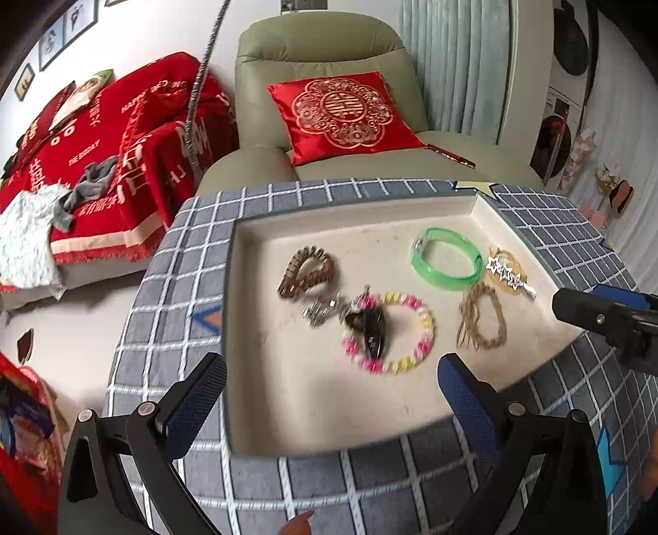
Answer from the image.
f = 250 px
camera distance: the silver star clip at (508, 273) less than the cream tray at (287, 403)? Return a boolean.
False

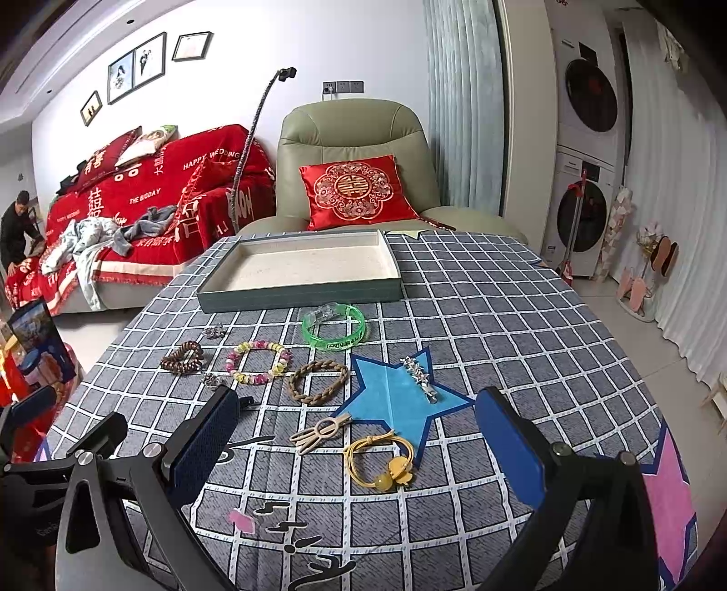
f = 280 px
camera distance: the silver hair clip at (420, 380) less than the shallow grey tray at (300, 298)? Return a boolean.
True

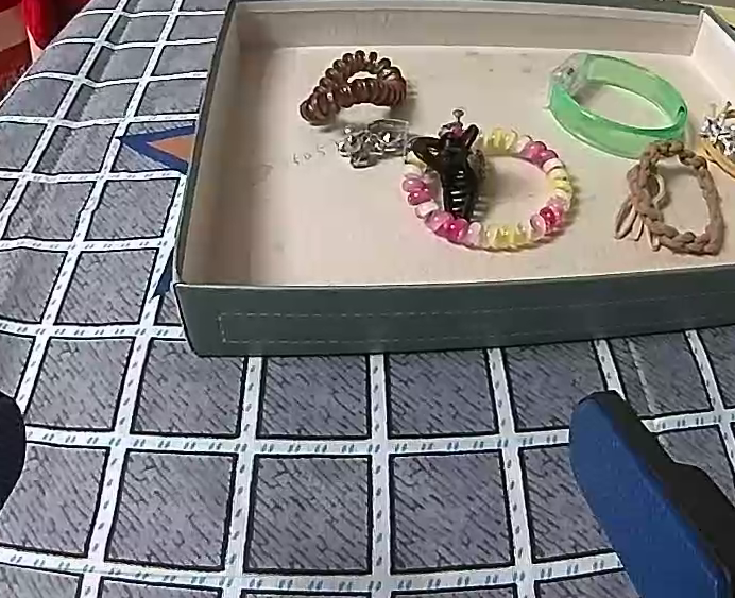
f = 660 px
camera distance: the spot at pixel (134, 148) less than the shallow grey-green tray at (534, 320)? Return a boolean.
False

